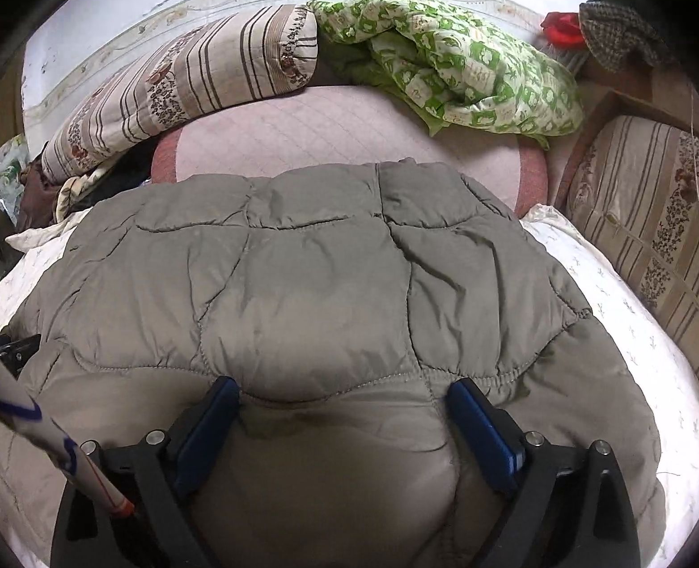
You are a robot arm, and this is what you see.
### Work out how far point (234, 169) is from the camera's viewpoint.
40.5 centimetres

### Work out how far the pink quilted mat located at (341, 133) is from the camera's viewpoint.
39.4 centimetres

### Work out how far point (288, 116) is from the camera's viewpoint.
39.1 centimetres

### Work out how far point (153, 386) is from the camera's viewpoint.
9.5 centimetres

### Work out how far point (297, 279) is from the camera's viewpoint.
12.4 centimetres

### Work out how far point (260, 280) is from the camera's viewpoint.
12.4 centimetres

### Depth to point (540, 341), please.
11.2 centimetres

### is the camera less than 40 centimetres away from point (334, 175)
Yep

